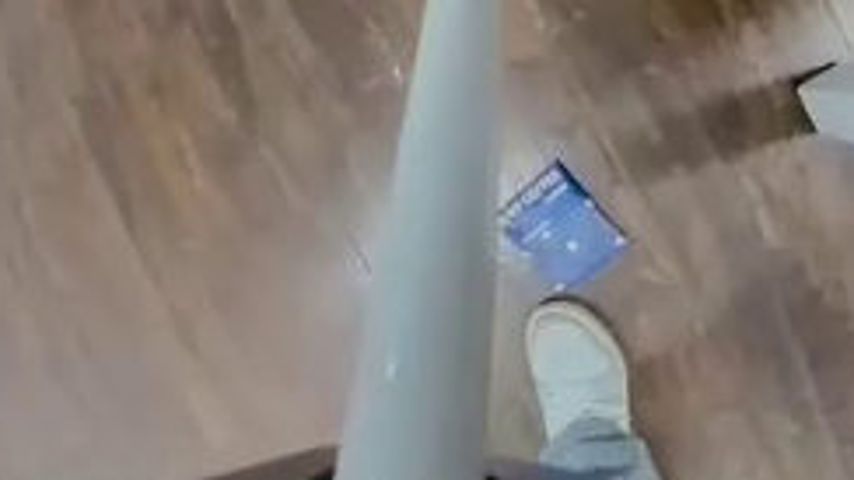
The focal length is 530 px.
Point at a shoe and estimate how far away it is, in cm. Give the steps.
Position in the image: (579, 366)
Opposite edges: (531, 370), (625, 360)
Apparent size = √((625 - 531)² + (370 - 360)²) = 95 px
Real size ≈ 11.0 cm
Depth = focal length × real size / apparent size = 530 × 11.0 / 95 = 61.4 cm
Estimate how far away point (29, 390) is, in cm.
113.5
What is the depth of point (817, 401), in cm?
49.2
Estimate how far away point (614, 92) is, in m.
0.520
